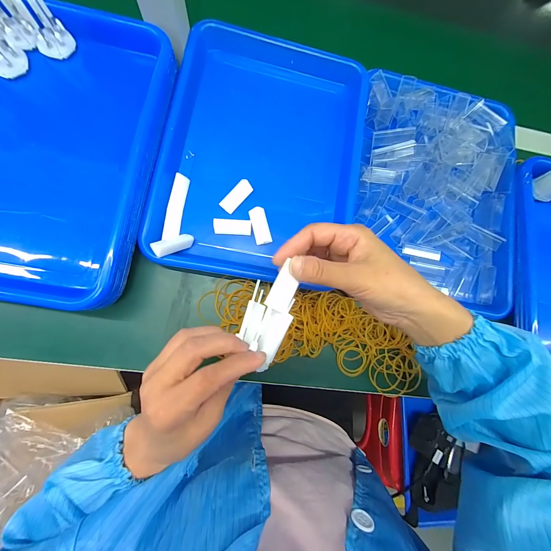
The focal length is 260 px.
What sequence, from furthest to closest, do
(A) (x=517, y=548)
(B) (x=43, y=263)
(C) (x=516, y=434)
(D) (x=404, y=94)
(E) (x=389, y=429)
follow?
(E) (x=389, y=429) → (D) (x=404, y=94) → (B) (x=43, y=263) → (C) (x=516, y=434) → (A) (x=517, y=548)

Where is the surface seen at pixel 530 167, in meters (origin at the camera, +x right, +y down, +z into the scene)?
(0.365, -0.156, 0.367)

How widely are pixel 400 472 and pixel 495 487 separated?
0.451 meters

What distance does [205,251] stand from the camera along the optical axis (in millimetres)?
331

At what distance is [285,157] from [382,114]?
15.3 centimetres

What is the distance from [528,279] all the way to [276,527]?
0.409 m

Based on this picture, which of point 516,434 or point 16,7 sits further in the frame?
point 16,7

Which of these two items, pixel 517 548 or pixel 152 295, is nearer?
pixel 517 548

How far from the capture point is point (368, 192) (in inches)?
14.20

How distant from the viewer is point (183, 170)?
1.125ft

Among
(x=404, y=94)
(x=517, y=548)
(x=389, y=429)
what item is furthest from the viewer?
(x=389, y=429)

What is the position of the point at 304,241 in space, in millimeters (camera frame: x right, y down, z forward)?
(25, -30, 227)

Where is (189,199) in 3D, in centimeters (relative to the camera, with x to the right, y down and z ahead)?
(-11.0, -9.9, 34.4)

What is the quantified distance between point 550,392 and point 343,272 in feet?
0.618

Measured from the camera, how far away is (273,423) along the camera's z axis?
407mm

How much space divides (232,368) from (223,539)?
0.455ft

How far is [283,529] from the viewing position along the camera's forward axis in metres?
0.225

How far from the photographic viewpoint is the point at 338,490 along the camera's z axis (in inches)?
10.24

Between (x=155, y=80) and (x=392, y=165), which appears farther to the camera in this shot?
(x=392, y=165)

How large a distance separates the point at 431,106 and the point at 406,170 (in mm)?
108

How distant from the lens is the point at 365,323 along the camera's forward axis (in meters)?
0.336

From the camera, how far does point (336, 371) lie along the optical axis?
0.333 metres

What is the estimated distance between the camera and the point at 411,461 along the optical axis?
0.575 metres
